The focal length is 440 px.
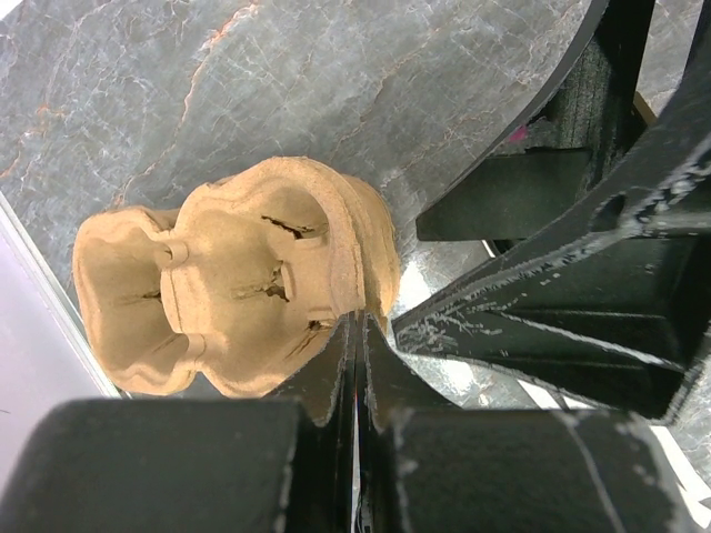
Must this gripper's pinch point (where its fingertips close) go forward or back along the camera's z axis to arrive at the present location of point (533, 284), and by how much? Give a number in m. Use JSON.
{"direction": "back", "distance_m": 0.035}

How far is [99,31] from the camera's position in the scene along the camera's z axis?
0.351m

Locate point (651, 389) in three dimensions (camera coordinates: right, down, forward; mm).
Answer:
(79, 33, 117)

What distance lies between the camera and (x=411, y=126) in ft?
1.061

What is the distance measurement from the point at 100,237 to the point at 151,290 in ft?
0.167

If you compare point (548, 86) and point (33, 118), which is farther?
point (33, 118)

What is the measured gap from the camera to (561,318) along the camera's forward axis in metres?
0.116

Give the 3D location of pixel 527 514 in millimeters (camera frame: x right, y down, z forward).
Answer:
(11, 17, 29)

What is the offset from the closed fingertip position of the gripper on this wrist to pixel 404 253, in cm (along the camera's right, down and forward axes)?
(3.5, -3.0, 19.4)

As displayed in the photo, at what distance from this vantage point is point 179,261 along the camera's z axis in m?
0.207

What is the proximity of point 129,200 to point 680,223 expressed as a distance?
39.8 centimetres

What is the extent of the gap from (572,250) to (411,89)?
0.257 meters

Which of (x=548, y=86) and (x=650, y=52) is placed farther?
(x=650, y=52)

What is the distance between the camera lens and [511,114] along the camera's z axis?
310 millimetres

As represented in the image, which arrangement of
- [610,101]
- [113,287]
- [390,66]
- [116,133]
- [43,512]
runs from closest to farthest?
[43,512]
[610,101]
[113,287]
[390,66]
[116,133]

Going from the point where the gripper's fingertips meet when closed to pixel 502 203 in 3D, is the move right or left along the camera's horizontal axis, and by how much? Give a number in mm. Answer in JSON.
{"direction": "right", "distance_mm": 59}

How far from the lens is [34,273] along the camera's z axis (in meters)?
0.411

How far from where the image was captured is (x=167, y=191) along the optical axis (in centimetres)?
36.8

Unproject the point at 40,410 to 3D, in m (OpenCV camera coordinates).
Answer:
(-0.308, 0.137, 0.413)

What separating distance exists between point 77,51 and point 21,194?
0.460 ft

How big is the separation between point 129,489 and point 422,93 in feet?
1.073

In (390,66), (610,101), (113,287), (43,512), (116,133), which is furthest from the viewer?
(116,133)

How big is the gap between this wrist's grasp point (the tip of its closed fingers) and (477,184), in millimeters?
75

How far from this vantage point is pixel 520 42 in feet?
0.984

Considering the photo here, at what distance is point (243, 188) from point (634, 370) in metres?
0.155

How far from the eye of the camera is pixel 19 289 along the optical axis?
42.0 centimetres

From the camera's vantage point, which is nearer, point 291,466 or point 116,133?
point 291,466
